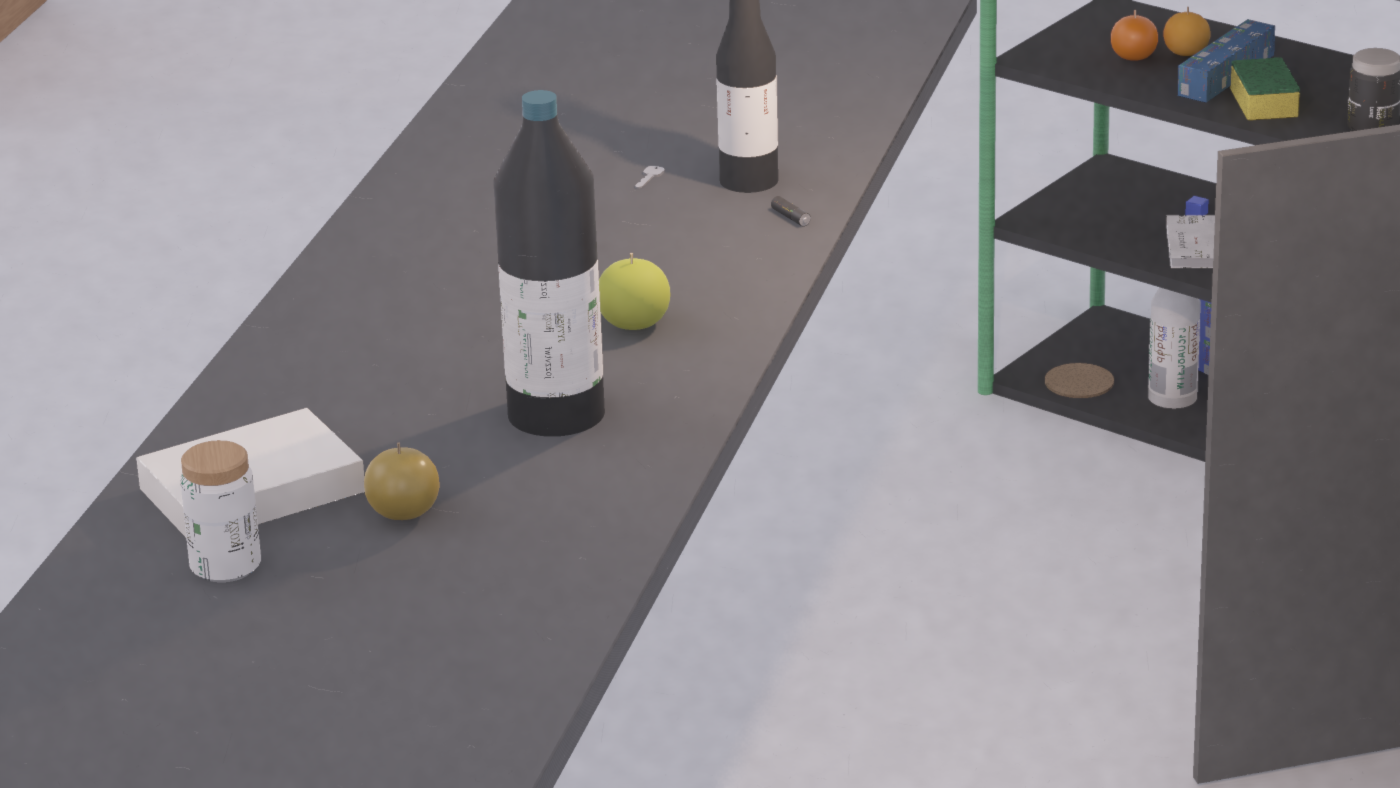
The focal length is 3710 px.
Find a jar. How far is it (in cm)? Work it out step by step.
Position in the image: (220, 511)
Opposite edges: (212, 441), (226, 581)
Size in pixels = √((226 - 212)² + (581 - 441)²) = 141 px
Actual size ≈ 11.8 cm
Depth = focal length · actual size / size in pixels = 3710 · 11.8 / 141 = 310.5 cm
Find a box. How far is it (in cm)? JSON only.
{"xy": [277, 462], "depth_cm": 322.5}
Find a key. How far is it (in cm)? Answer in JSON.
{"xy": [650, 175], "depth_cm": 379.4}
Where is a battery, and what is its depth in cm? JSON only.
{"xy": [790, 211], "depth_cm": 368.8}
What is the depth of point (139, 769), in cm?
286.9
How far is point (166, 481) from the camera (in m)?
3.201
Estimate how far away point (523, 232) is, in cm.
322.7
